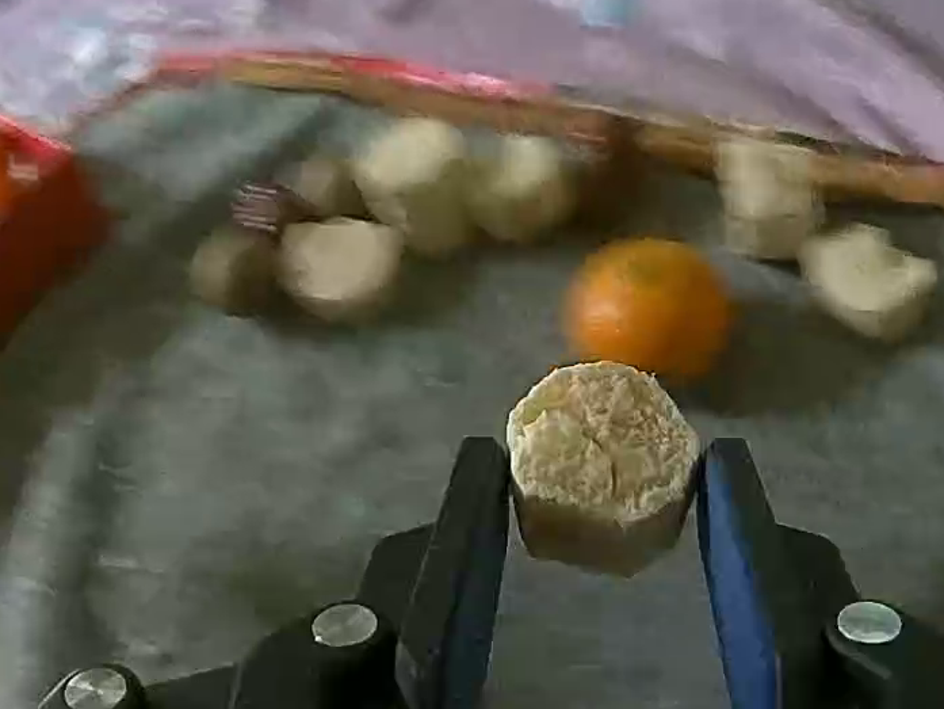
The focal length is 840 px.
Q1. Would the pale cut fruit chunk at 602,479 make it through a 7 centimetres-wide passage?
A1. Yes

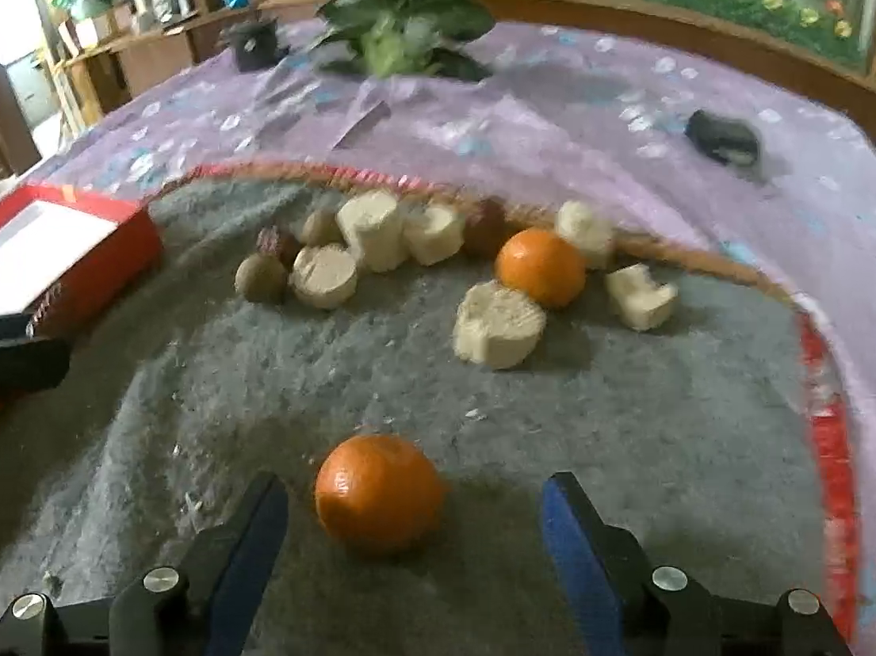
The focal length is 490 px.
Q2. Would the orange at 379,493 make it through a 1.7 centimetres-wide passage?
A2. No

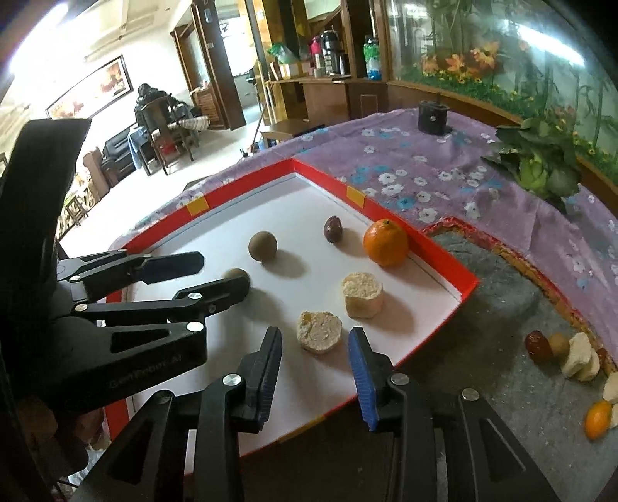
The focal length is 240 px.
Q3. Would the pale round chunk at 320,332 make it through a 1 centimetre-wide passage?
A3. No

